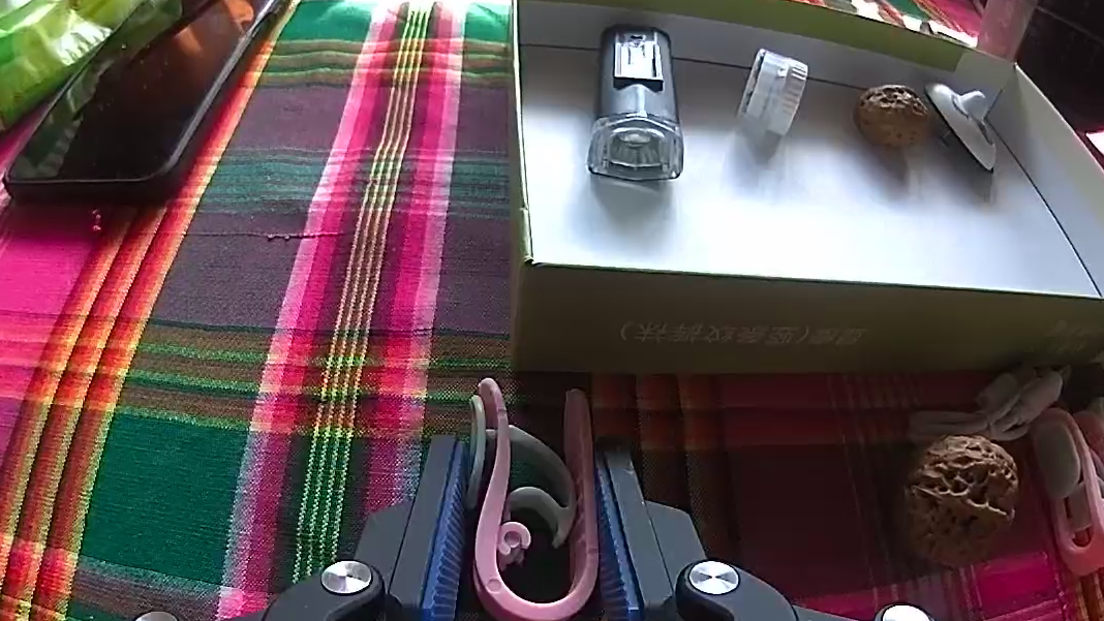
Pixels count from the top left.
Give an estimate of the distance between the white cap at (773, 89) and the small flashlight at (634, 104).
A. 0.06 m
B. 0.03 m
A
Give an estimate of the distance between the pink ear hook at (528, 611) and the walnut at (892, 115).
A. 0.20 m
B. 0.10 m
A
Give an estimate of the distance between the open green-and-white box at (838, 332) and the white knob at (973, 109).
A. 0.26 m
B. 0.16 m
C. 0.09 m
B
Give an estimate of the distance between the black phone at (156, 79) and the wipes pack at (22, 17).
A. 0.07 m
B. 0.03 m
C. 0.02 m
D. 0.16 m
A
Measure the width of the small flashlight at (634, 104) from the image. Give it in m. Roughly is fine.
0.02 m
